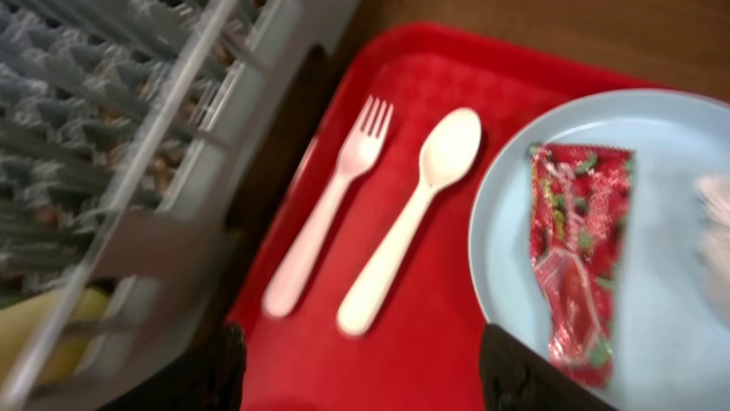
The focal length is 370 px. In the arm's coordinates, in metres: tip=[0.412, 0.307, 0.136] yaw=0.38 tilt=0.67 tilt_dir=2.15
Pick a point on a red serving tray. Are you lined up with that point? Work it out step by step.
Red serving tray: pixel (437, 69)
Where the gripper would land, going straight down: (397, 310)
Gap right in the picture ~ 0.031 m
Gap up in the picture ~ 0.163 m
Picture right, in the arm's axes = (cos(yaw), sin(yaw)) = (cos(0.38), sin(0.38)) = (0.929, 0.371)
Picture up, in the arm's axes = (-sin(yaw), cos(yaw)) = (-0.371, 0.929)
Move = gap right * picture right + gap up * picture up = 0.031 * (0.929, 0.371) + 0.163 * (-0.371, 0.929) = (-0.032, 0.163) m
Target = tip + move = (0.412, 0.307) + (-0.032, 0.163) = (0.380, 0.470) m
Length of the move = sqrt((-0.032)**2 + 0.163**2) = 0.166 m
Lined up (within 0.02 m)? 0.166 >= 0.02, so no
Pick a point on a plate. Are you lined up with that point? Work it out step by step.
Plate: pixel (670, 125)
Where the gripper would land, going straight down: (397, 310)
Gap right in the picture ~ 0.159 m
Gap up in the picture ~ 0.105 m
Picture right, in the arm's axes = (cos(yaw), sin(yaw)) = (cos(0.38), sin(0.38)) = (0.929, 0.371)
Picture up, in the arm's axes = (-sin(yaw), cos(yaw)) = (-0.371, 0.929)
Move = gap right * picture right + gap up * picture up = 0.159 * (0.929, 0.371) + 0.105 * (-0.371, 0.929) = (0.109, 0.157) m
Target = tip + move = (0.412, 0.307) + (0.109, 0.157) = (0.521, 0.464) m
Length of the move = sqrt(0.109**2 + 0.157**2) = 0.191 m
Lined up (within 0.02 m)? 0.191 >= 0.02, so no
